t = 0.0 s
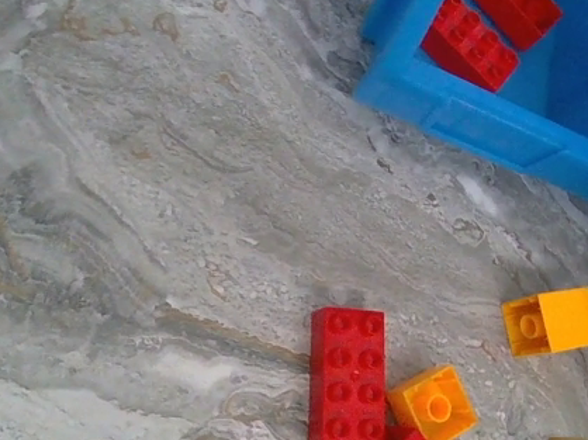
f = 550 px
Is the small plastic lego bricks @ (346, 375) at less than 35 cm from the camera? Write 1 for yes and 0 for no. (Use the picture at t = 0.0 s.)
1
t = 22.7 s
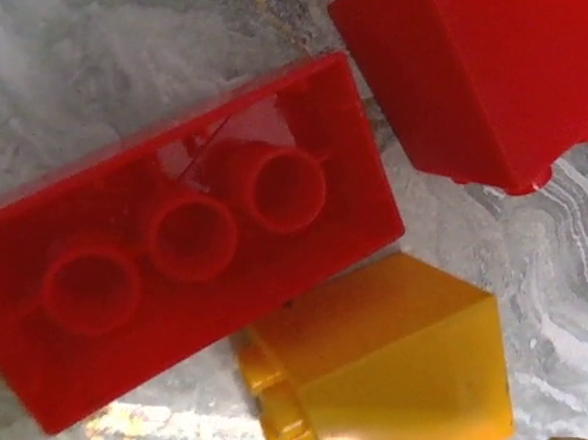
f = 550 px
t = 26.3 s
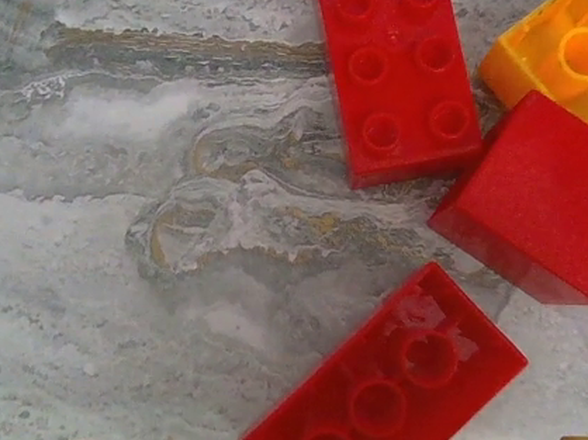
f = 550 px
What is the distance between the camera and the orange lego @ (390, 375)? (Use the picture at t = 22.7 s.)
8.9 cm
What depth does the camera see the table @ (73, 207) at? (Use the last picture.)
15.3 cm
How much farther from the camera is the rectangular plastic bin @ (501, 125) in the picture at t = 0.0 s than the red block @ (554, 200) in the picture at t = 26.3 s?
17.2 cm
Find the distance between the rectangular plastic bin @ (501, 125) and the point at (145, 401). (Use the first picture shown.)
22.2 cm
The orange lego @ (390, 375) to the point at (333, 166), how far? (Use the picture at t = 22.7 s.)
3.6 cm
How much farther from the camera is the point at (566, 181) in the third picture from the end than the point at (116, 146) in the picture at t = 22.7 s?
22.4 cm
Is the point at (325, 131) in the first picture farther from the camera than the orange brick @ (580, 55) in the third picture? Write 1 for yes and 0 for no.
1
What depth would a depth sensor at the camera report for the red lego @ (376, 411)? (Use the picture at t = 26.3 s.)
12.3 cm
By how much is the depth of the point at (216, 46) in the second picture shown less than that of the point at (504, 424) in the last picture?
3.9 cm
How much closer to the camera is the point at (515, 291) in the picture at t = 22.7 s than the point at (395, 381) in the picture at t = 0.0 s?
14.1 cm
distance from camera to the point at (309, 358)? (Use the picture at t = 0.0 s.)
26.8 cm
